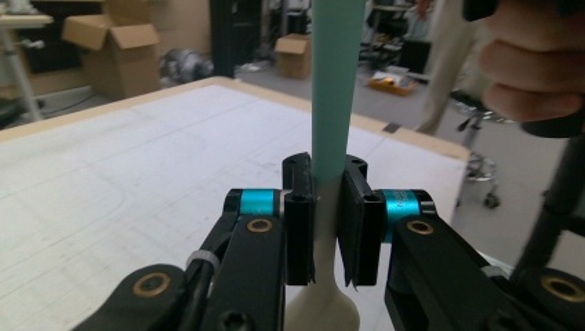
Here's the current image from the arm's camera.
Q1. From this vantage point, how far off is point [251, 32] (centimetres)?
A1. The depth is 358.2 centimetres.

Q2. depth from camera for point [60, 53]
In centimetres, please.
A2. The camera is 213.3 centimetres from point [60, 53].

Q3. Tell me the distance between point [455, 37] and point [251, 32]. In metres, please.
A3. approx 2.848 metres

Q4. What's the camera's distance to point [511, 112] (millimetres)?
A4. Roughly 136 millimetres.

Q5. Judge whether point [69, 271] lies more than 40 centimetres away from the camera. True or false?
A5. false

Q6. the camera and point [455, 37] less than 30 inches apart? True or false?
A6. false

